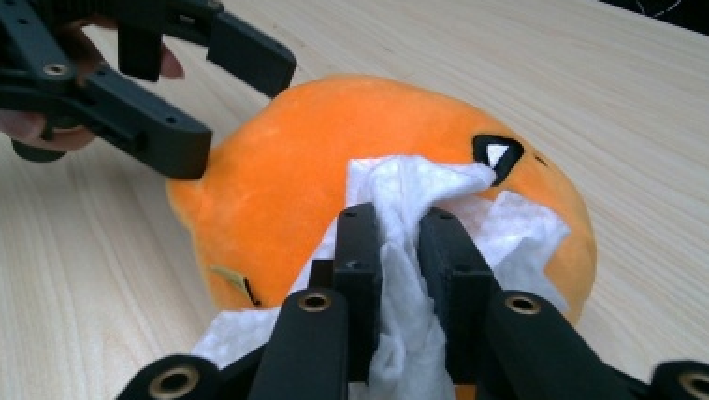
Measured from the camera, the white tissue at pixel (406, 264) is 8.6 cm away.
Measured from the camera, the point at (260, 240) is 11.4 cm away.
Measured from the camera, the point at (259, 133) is 14.2 cm away.
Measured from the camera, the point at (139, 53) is 19.2 cm away.
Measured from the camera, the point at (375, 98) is 14.6 cm away.
